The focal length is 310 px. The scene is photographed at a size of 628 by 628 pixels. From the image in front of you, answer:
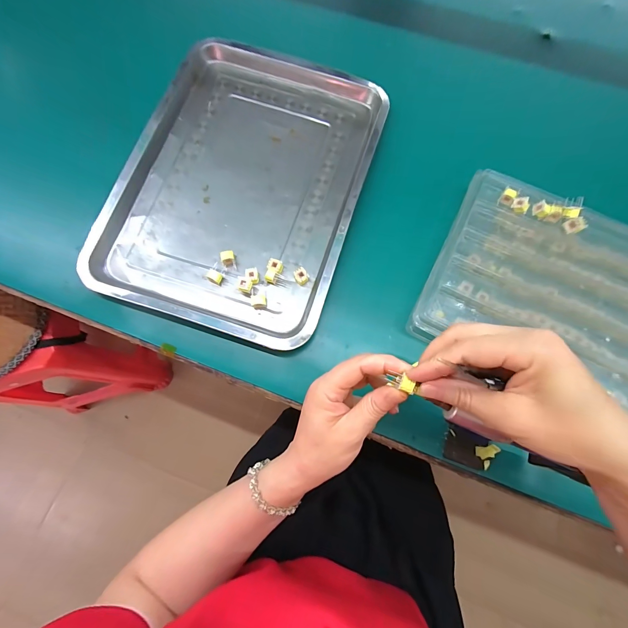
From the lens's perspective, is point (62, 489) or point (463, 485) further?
point (463, 485)

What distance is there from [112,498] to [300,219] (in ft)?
3.471

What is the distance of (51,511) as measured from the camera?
0.937m

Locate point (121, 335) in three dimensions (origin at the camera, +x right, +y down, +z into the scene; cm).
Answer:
(-23.1, 2.6, 37.0)

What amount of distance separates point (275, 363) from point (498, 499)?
104.4 centimetres

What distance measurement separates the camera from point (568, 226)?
343 mm

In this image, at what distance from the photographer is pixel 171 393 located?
97.7cm

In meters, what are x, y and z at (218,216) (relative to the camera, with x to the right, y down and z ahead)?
(-0.124, -0.126, 0.399)

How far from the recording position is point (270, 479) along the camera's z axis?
0.267 meters

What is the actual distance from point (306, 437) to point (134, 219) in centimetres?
34.3

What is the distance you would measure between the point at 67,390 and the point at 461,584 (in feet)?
4.716

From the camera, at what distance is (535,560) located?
89.4 centimetres

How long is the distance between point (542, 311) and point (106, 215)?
0.525 m

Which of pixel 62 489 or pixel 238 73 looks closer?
pixel 238 73

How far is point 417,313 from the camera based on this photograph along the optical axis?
33.0 cm

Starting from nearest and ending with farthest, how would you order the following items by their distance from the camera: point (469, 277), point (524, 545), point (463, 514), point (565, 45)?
1. point (469, 277)
2. point (565, 45)
3. point (524, 545)
4. point (463, 514)

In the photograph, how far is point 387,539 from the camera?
39.4 centimetres

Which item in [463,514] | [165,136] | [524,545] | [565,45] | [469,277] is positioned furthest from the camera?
[463,514]

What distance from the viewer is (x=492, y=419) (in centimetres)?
19.0

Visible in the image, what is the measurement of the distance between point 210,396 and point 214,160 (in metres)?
0.704

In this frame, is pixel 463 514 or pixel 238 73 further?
pixel 463 514

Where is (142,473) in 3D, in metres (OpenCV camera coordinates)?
(-0.521, 0.484, 0.936)

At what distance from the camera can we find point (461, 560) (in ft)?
3.371
